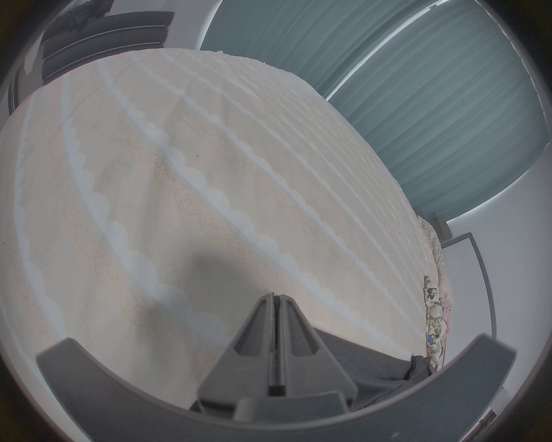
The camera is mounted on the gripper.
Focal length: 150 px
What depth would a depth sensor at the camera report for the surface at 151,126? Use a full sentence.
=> In camera coordinates, the surface at 151,126 has a depth of 4.4 in.
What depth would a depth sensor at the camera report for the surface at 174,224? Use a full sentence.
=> In camera coordinates, the surface at 174,224 has a depth of 3.8 in.
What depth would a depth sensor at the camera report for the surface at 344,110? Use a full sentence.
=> In camera coordinates, the surface at 344,110 has a depth of 40.1 in.
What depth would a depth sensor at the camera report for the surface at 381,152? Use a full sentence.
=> In camera coordinates, the surface at 381,152 has a depth of 42.9 in.
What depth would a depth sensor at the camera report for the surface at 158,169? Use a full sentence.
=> In camera coordinates, the surface at 158,169 has a depth of 4.0 in.
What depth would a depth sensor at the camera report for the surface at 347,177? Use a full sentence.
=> In camera coordinates, the surface at 347,177 has a depth of 12.1 in.
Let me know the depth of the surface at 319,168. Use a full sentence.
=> Looking through the camera, the surface at 319,168 is about 9.8 in away.
